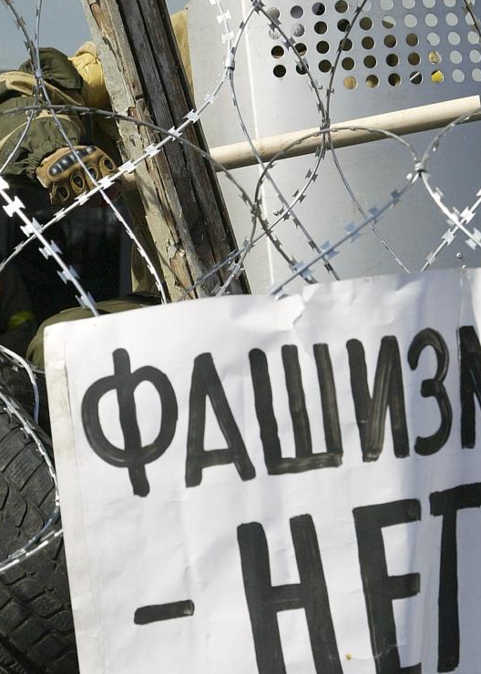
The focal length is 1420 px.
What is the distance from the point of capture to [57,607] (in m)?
2.47

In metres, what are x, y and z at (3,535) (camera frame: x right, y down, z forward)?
(-0.41, 0.34, 2.47)

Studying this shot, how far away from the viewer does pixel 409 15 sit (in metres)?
3.24

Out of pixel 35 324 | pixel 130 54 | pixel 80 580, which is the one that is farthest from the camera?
pixel 35 324

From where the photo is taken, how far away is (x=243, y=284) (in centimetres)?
301

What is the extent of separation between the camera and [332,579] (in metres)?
1.68

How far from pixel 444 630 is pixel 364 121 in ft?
4.20

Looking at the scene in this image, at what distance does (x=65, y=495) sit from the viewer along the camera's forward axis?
5.46ft

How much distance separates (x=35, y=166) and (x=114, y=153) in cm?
75

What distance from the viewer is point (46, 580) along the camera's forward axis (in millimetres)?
2469

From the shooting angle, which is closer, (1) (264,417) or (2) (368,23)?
(1) (264,417)

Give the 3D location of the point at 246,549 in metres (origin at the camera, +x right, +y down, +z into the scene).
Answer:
(0.01, 0.25, 1.67)

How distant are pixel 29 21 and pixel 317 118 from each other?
3.58m

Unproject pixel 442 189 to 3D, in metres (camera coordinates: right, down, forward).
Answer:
(0.45, -0.33, 3.17)

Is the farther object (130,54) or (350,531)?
(130,54)

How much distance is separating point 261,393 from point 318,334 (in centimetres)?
10

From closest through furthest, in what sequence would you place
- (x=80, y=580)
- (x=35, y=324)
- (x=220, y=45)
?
(x=80, y=580), (x=220, y=45), (x=35, y=324)

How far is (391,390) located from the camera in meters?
1.71

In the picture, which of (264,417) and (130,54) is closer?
(264,417)

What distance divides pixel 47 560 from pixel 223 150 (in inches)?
35.3

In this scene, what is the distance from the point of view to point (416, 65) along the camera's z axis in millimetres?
3243

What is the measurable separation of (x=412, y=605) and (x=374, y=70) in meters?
1.81

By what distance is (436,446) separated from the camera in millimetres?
1722
